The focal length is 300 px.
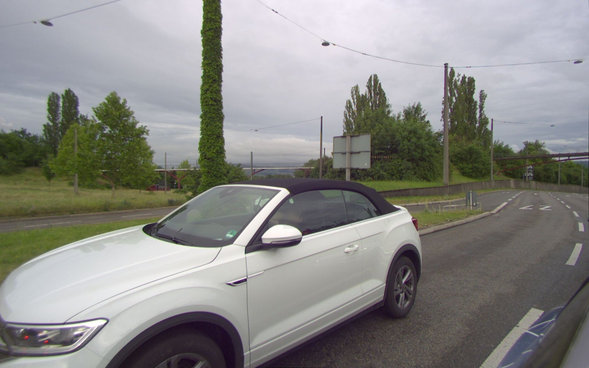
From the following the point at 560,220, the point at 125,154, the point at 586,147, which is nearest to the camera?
the point at 560,220

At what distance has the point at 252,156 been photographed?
1652 centimetres

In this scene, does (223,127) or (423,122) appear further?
(423,122)

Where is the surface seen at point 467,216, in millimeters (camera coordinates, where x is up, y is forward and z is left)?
(-1403, 12156, -7056)

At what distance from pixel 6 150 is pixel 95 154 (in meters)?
70.6

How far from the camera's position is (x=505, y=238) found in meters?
8.33

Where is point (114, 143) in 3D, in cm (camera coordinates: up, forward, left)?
(324, 2791, 1609)

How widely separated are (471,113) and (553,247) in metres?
82.2

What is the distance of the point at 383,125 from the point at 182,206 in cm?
3394

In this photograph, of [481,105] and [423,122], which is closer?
[423,122]

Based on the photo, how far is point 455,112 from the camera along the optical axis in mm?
66314

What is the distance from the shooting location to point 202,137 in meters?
14.3

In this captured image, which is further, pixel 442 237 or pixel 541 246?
pixel 442 237

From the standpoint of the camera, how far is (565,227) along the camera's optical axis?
1035 cm

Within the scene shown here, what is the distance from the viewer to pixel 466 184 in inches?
1366

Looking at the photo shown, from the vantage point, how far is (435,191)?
1024 inches

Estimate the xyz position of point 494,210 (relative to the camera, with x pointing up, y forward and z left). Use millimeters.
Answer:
(-1578, 16883, -11292)

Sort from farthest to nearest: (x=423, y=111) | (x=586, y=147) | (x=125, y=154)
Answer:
(x=586, y=147) > (x=423, y=111) > (x=125, y=154)

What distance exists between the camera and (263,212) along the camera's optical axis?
3.87 m

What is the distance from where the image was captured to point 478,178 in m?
44.5

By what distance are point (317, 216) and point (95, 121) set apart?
110ft

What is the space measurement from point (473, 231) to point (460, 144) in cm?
4373

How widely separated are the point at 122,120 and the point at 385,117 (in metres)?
27.5
